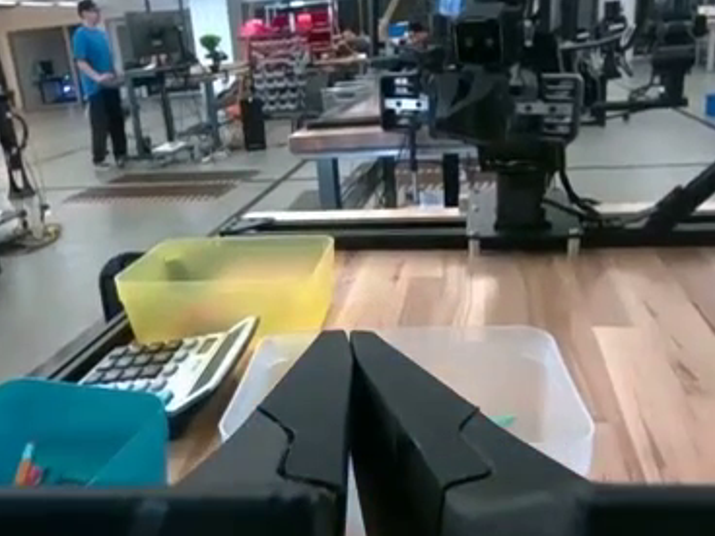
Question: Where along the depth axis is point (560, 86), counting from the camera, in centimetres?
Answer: Point (560, 86) sits 54.5 cm from the camera.

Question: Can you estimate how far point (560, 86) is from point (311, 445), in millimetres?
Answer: Point (311, 445) and point (560, 86) are 539 mm apart.

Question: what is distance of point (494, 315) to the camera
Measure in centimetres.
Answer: Point (494, 315) sits 58.0 cm from the camera.

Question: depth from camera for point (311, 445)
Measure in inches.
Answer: Measured from the camera, point (311, 445) is 2.6 in away.

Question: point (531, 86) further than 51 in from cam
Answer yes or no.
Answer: no

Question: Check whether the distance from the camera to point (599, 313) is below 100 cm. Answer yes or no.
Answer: yes

